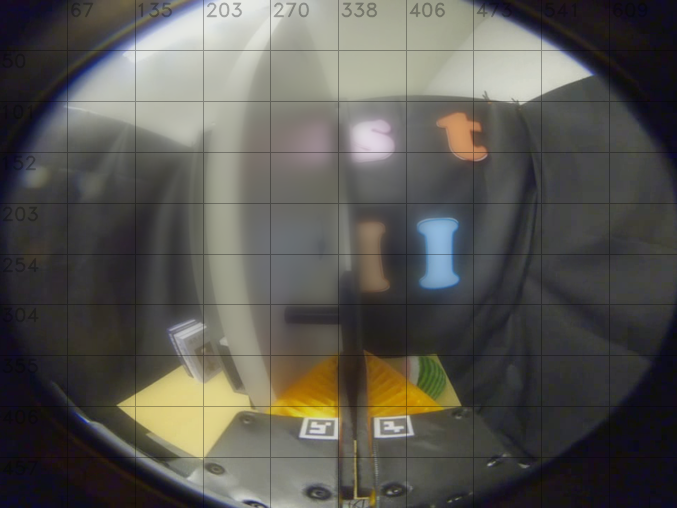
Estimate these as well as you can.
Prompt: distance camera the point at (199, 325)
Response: 25.0 cm.

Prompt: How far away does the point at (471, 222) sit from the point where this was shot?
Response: 39.3 cm.

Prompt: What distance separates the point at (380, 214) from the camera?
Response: 42.5 cm.

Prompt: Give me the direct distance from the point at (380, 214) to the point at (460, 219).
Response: 15.5 cm.

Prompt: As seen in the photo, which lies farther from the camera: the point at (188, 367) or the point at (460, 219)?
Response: The point at (460, 219).

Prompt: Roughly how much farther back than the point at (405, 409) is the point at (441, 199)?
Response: 33.1 cm.

